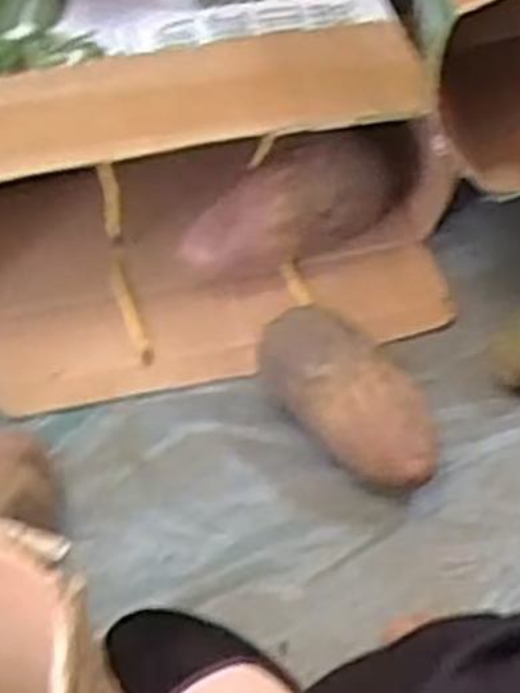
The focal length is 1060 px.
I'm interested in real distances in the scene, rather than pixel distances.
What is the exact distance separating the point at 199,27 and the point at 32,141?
0.174 m

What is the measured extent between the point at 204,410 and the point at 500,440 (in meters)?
0.208

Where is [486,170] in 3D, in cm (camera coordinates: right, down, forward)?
(15.9, -12.2, 74.7)

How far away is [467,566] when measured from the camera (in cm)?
67.5

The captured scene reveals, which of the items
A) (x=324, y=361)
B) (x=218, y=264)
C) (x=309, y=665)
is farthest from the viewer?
(x=218, y=264)

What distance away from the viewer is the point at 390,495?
701mm

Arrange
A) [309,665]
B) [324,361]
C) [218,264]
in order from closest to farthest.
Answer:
[309,665] → [324,361] → [218,264]

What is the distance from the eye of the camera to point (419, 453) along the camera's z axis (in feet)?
2.186

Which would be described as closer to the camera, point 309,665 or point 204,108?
point 309,665

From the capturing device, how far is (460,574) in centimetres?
67.1

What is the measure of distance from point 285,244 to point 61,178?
173mm

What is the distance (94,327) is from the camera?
78.1 cm

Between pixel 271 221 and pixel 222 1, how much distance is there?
17.6 centimetres

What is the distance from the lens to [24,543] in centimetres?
27.5

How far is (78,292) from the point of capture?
2.624ft

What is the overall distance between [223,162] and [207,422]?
0.184 m

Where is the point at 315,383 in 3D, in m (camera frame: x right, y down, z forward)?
(0.036, 0.024, 0.692)

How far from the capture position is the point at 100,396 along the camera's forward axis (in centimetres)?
76.0

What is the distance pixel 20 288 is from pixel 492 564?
390 millimetres

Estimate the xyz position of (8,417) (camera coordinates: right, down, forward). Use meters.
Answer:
(-0.175, 0.050, 0.746)

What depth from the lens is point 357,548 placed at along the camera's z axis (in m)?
0.677

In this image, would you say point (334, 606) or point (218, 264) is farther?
point (218, 264)

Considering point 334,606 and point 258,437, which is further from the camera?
point 258,437
